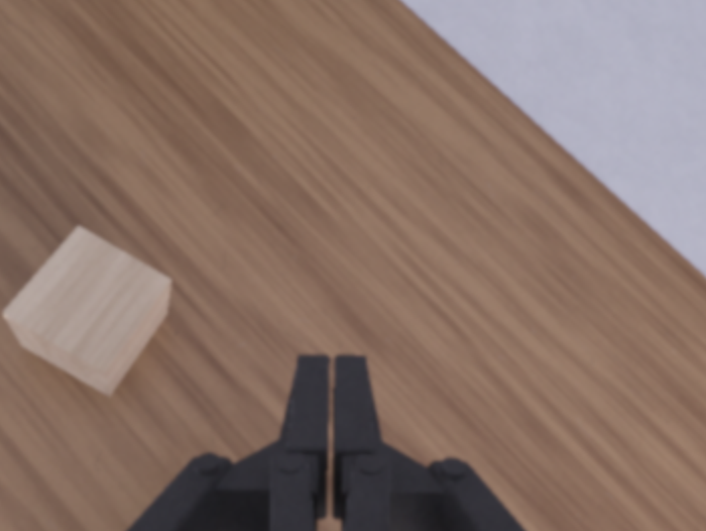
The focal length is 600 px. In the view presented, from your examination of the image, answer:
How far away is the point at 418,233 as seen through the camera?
0.303 metres

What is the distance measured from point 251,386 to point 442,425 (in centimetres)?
8.5

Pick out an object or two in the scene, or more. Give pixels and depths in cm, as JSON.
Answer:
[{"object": "block", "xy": [89, 309], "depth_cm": 20.2}]

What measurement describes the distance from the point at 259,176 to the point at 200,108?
0.155 feet

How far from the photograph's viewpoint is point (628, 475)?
0.939ft

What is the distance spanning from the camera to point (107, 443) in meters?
0.224

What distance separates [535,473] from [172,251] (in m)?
0.186

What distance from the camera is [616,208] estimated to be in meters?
0.353

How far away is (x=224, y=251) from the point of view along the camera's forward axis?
10.53 inches

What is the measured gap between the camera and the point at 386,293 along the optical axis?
284 millimetres

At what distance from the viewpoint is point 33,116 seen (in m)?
0.264

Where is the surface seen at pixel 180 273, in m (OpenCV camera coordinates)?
(-0.074, 0.003, 0.257)

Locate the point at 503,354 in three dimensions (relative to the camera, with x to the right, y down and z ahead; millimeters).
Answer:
(71, 42, 291)

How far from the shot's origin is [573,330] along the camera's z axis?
30.9 cm
